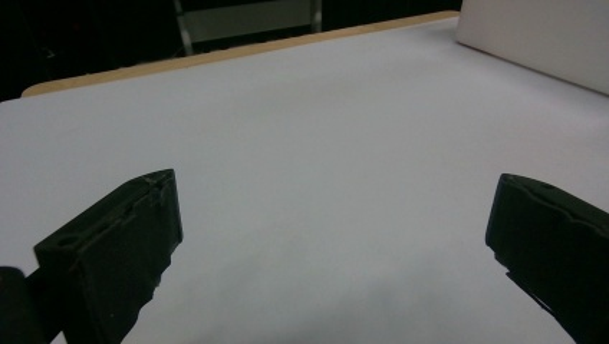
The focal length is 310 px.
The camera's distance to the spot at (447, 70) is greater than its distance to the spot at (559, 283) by 32.0cm.
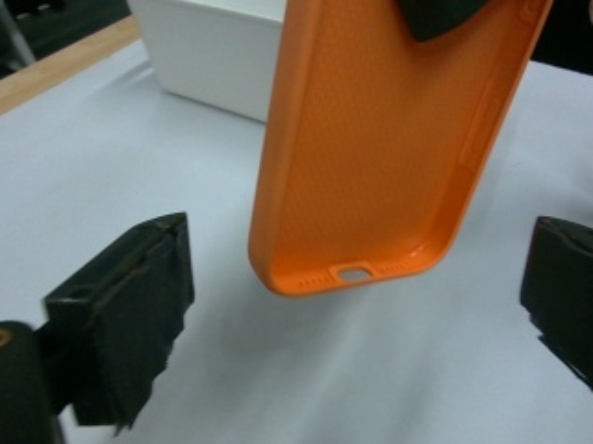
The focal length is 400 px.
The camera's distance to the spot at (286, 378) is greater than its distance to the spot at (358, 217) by 8.7cm.
